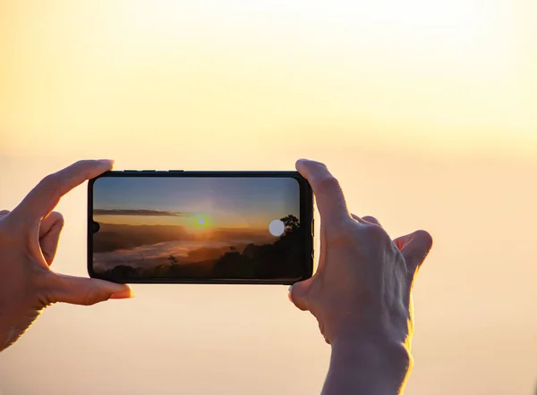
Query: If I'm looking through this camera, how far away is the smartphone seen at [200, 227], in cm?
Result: 53.2cm.
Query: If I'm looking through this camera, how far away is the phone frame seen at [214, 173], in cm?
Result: 52.9cm.
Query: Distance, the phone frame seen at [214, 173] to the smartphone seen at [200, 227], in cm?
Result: 4.0cm.
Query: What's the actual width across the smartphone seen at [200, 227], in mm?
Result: 79mm.
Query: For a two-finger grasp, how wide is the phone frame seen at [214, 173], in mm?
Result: 78mm.
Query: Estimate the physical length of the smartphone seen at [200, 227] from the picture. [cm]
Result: 15.9cm.
